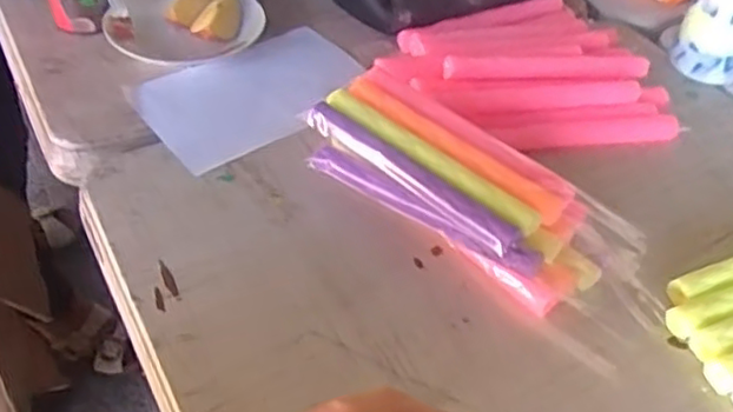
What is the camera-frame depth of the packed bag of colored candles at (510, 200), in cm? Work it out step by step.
Opposite edges: (342, 89), (597, 280)
Real size parallel to the image plane ≈ 23.9 cm
Apparent size = √((597 − 342)² + (280 − 89)²) = 319 px
Focal length ≈ 760 px
Depth = focal length × real size ÷ apparent size = 760 × 23.9 ÷ 319 = 56.9 cm
